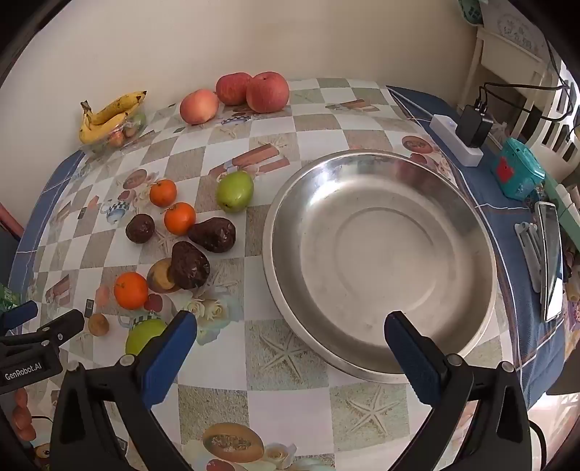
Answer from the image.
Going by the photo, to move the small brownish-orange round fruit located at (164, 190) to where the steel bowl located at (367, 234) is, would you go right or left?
Right.

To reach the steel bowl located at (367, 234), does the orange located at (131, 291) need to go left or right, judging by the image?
Right.

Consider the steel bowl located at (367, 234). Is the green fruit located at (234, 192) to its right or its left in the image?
Left.

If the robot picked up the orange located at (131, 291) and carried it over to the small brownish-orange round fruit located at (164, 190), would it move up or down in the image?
Up.

